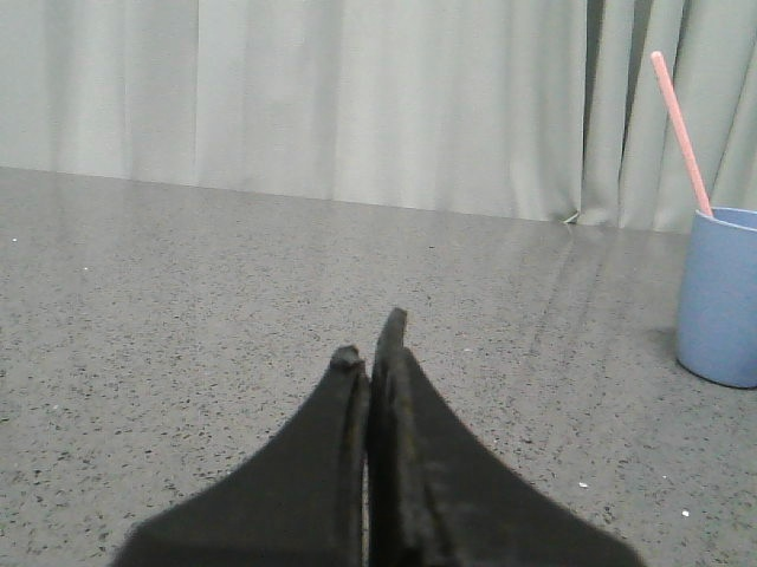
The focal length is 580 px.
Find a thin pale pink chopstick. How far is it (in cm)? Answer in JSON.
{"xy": [664, 77], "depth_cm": 38.2}
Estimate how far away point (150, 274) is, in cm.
46.8
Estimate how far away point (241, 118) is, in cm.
75.7
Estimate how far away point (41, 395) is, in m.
0.29
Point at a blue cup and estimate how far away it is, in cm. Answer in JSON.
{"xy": [718, 288], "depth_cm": 36.3}
